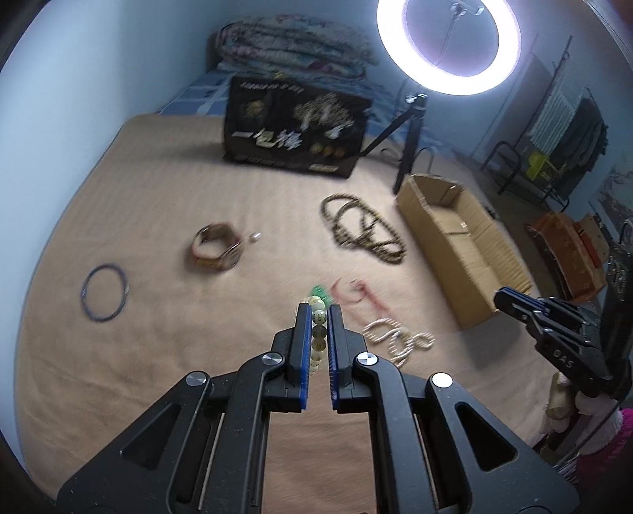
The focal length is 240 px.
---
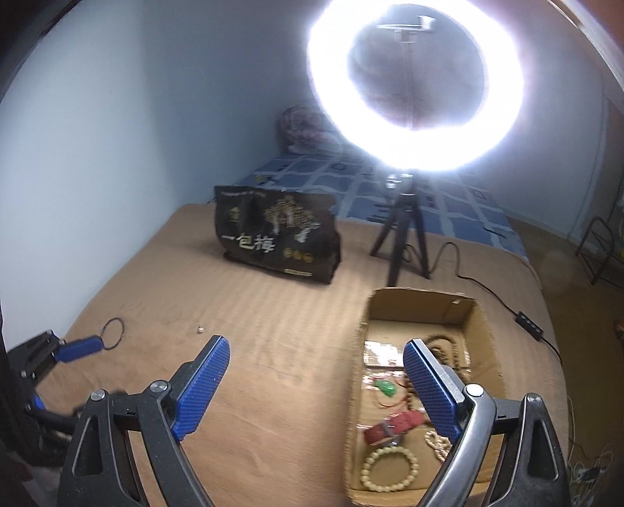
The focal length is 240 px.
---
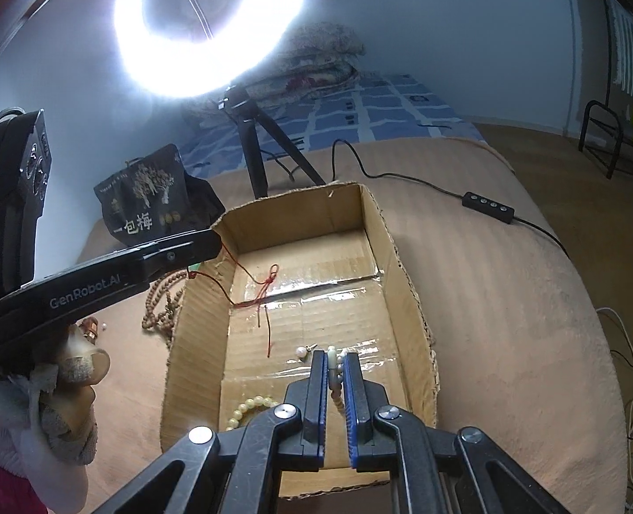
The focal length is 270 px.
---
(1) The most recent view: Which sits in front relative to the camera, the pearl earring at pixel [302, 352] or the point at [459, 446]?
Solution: the point at [459, 446]
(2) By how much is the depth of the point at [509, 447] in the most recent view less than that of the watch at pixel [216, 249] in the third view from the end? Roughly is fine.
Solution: 6 inches
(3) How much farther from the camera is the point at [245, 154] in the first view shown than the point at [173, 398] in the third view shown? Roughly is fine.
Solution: 9 inches
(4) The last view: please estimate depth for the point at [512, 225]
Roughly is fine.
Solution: 11 inches
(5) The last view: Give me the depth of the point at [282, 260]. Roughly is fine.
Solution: 12 inches
